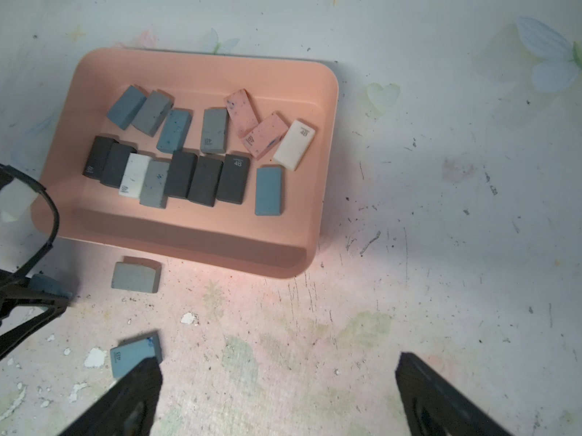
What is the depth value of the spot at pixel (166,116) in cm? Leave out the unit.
27.2
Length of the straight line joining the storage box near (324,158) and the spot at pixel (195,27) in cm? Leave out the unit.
23.4
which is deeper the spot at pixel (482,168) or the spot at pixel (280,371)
spot at pixel (482,168)
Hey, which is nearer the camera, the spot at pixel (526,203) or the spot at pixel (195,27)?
spot at pixel (526,203)
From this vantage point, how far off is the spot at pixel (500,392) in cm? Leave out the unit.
21.4
